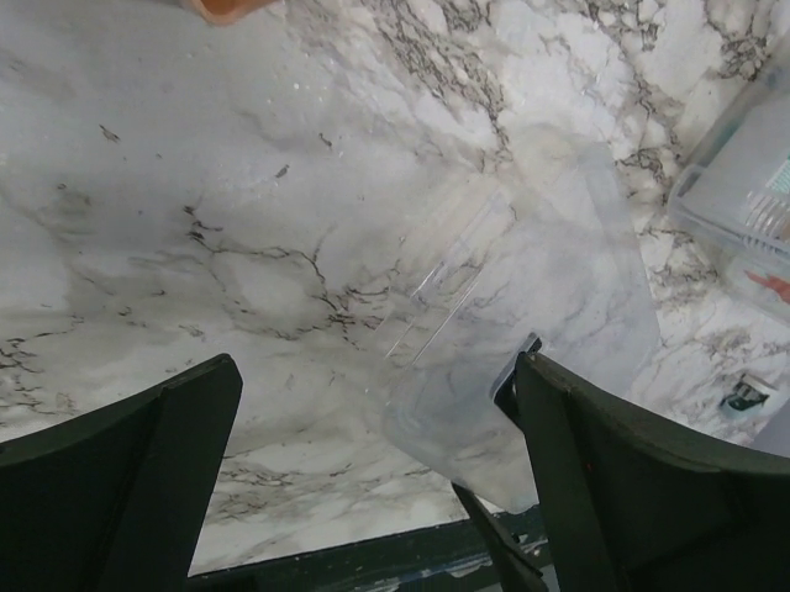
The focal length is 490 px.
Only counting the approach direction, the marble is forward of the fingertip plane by 6 centimetres.
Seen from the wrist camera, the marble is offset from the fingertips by 6 centimetres to the left.
